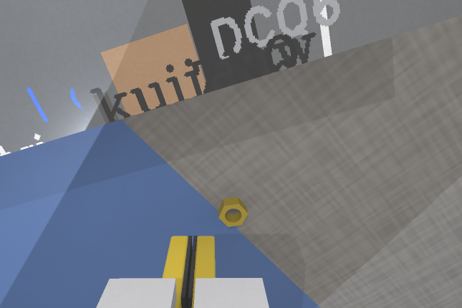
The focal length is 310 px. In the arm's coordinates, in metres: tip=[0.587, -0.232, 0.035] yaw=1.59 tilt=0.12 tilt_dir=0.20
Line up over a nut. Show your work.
Nut: pixel (235, 217)
Spot straight below the gripper: (195, 223)
Gap right in the image ≈ 0.015 m
Gap up in the image ≈ 0.005 m
Image right, in the arm's axes = (cos(yaw), sin(yaw)) = (cos(1.59), sin(1.59)) = (-0.019, 1.000)
Image up, in the arm's axes = (-sin(yaw), cos(yaw)) = (-1.000, -0.019)
Move = gap right × image right + gap up × image up = 0.015 × (-0.019, 1.000) + 0.005 × (-1.000, -0.019) = (-0.005, 0.015) m
Goal = tip + move = (0.587, -0.232) + (-0.005, 0.015) = (0.582, -0.217) m
Distance to move = √((-0.005)² + 0.015²) = 0.016 m
Lined up already (within 0.02 m)? 0.016 < 0.02, so yes
